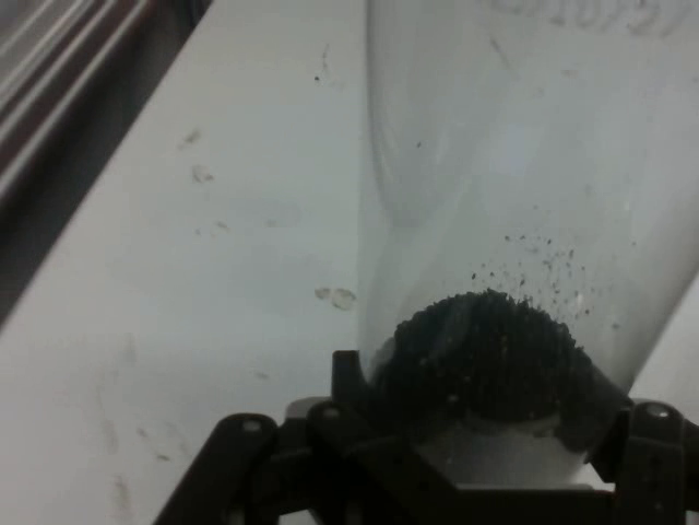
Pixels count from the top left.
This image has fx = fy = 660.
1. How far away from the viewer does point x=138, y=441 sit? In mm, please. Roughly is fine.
277
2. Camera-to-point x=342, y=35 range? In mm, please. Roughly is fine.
489
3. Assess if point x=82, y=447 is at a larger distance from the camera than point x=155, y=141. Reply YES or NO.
NO.
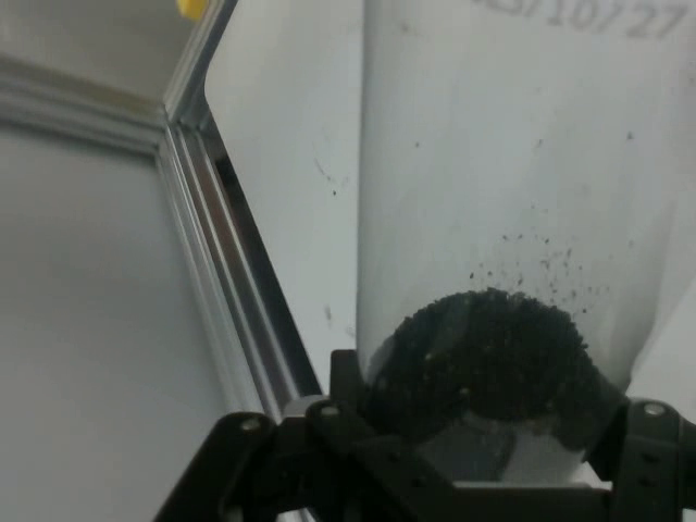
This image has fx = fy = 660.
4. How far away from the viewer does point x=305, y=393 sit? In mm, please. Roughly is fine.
694
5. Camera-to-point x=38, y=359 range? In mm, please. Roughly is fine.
605
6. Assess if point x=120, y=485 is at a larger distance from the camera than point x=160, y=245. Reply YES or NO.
NO.
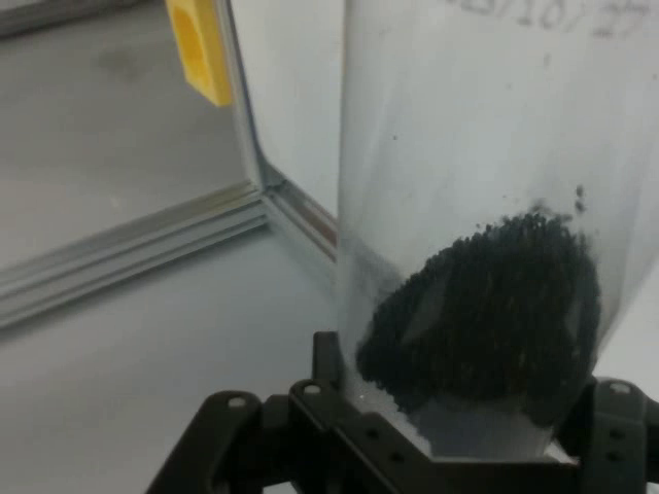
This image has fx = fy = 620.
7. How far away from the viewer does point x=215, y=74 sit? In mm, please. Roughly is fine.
871
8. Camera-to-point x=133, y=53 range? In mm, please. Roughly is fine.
1679
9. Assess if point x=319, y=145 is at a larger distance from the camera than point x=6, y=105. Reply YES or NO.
NO.
